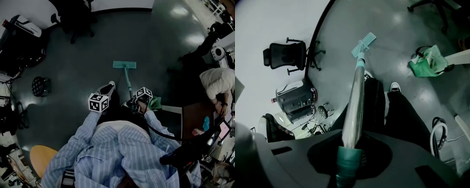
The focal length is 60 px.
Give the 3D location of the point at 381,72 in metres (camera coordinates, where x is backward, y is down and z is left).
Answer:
(-0.684, -0.248, -0.328)

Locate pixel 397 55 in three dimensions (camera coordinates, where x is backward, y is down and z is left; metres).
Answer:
(-0.537, -0.398, -0.454)

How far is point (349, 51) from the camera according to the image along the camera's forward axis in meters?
0.836

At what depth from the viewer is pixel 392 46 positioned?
53.0 cm

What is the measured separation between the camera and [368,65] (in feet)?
2.450

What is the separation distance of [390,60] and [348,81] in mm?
625

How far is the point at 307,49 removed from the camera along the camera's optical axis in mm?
1101

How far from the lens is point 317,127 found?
8.714 ft

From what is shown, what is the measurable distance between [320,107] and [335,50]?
4.066 feet

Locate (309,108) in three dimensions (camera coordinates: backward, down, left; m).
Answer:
(-2.176, 0.524, 1.632)

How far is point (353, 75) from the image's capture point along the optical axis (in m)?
0.907

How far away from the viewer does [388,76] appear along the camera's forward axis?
2.139ft

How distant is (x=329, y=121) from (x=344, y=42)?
6.516 feet

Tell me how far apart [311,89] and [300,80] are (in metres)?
0.566

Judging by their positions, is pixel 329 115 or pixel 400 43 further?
pixel 329 115

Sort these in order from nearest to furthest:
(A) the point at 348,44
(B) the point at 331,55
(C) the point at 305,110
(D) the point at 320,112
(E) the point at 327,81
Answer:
(A) the point at 348,44 < (B) the point at 331,55 < (E) the point at 327,81 < (D) the point at 320,112 < (C) the point at 305,110

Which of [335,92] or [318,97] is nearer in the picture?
[335,92]

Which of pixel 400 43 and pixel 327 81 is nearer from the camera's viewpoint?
pixel 400 43

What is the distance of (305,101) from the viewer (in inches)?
62.47

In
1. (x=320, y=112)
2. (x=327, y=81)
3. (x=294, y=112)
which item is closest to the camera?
(x=327, y=81)

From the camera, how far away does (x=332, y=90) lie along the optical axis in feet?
4.214

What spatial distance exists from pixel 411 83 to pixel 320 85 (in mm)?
1742

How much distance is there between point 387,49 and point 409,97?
22.25 inches
